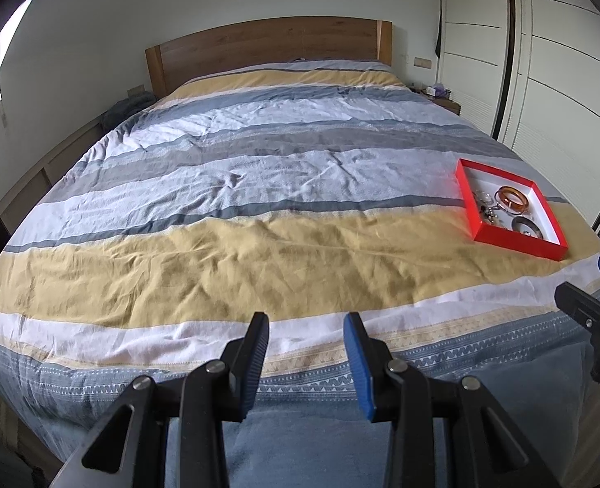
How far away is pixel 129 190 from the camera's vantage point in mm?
466

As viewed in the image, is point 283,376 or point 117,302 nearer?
point 283,376

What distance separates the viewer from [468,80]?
1259mm

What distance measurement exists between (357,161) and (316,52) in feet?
5.165

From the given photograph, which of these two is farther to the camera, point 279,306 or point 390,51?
point 390,51

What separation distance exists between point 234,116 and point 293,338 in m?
0.814

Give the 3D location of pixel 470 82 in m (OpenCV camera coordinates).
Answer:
(1.236, -1.209, 1.254)

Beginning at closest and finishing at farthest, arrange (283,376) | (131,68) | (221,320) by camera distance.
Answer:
(283,376)
(221,320)
(131,68)

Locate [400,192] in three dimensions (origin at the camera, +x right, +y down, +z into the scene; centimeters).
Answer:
(16.6, -8.6, 39.0)

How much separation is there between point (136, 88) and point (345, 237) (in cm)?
221.1

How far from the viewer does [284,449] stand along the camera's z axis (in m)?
0.118

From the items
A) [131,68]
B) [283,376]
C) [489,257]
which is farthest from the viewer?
[131,68]

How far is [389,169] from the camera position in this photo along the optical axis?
444mm

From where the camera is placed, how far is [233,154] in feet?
1.721

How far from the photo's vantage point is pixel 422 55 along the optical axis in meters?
1.493

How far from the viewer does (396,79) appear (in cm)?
126.8

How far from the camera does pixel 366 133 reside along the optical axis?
58.9cm

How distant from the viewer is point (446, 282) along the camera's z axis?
26.3 cm

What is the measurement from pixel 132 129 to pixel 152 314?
1.174m

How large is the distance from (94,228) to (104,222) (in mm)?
27

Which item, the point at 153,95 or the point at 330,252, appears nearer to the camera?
the point at 330,252

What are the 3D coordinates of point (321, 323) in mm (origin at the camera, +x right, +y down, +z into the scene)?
(21, 78, 238)

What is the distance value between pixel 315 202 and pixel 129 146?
79.0 cm
